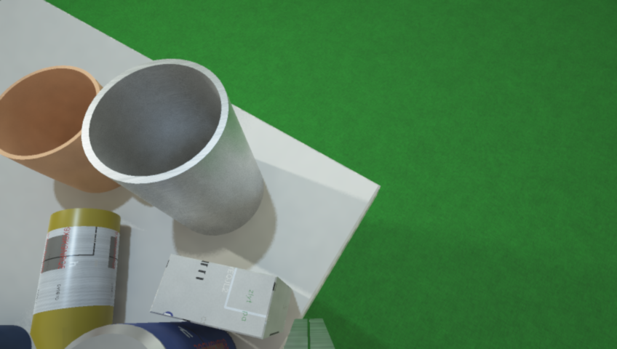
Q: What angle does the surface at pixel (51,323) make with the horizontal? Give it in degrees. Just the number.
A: 5
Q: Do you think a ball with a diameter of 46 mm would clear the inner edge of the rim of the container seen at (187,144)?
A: Yes
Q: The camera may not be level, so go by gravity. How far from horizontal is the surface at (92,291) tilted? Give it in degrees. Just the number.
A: 56
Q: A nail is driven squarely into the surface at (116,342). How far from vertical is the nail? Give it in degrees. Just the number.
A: 0
